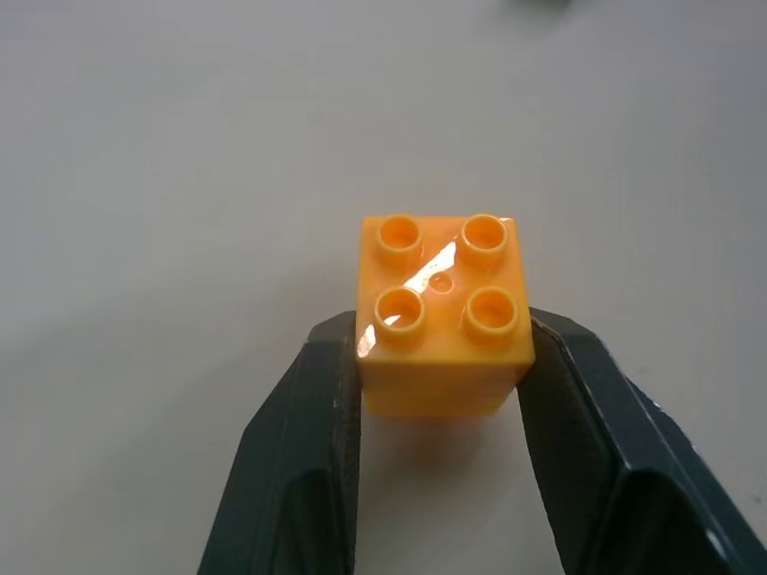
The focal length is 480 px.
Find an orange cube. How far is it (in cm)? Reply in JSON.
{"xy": [446, 350], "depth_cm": 8.0}
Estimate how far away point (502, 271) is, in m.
0.088
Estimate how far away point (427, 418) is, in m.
0.099
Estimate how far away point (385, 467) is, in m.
0.094
